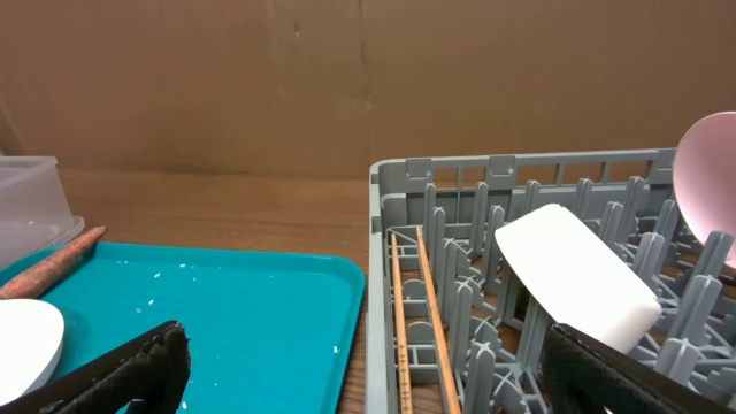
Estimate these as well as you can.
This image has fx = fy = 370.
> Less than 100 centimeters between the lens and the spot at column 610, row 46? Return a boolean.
True
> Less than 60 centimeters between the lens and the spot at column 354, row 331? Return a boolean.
True
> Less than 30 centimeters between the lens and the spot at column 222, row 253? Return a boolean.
False
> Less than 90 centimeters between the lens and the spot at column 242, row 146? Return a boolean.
True
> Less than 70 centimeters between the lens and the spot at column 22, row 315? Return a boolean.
True
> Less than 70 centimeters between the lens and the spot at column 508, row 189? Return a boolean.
True
